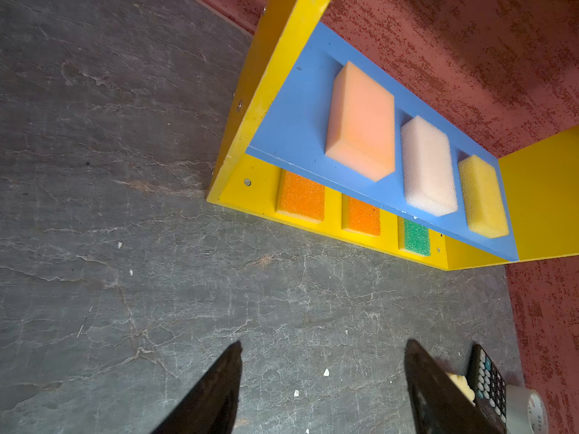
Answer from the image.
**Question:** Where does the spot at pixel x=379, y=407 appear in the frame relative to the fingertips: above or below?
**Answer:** Below

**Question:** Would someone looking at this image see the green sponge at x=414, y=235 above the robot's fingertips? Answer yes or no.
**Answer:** Yes

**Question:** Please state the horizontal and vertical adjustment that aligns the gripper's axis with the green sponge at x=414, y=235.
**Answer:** 18.0 centimetres right; 15.7 centimetres down

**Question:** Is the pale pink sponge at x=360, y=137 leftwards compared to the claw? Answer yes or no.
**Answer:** No

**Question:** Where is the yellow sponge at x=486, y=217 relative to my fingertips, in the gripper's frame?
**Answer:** 23.9 centimetres right; 7.3 centimetres down; 24.8 centimetres forward

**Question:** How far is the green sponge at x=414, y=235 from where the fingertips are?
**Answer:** 41.7 centimetres

